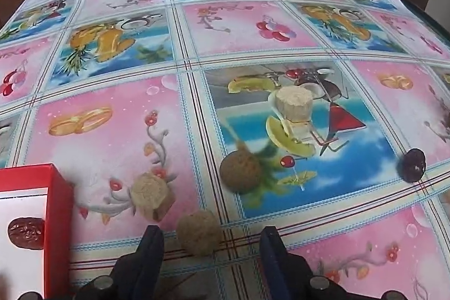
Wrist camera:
Q1. Looking from the tan block at x=153, y=195 in the image, is the tan cylinder up or down?
A1. Up.

Q2. To reach the dark purple fruit at x=410, y=165, which way would the tan round ball need to slide across the image, right or left?
A2. Right.

Q3. Judging by the image, which way, down or up, should the rough round fruit at x=240, y=169 go to reach the red box at x=60, y=216?
A3. Down.

Q4. In relation to the tan cylinder, is the red box at x=60, y=216 right or left in the image?
A4. Left.

Q5. To reach the tan block at x=153, y=195, does the tan cylinder need to go left or right, judging by the image?
A5. Left.

Q6. Could you work out how the dark purple fruit at x=410, y=165 must move to reach the rough round fruit at x=240, y=169, in terms of the camera's left/right, up/down and forward/back? (in centimeters)
A6. Left 11.8 cm; down 0.1 cm; back 0.6 cm.

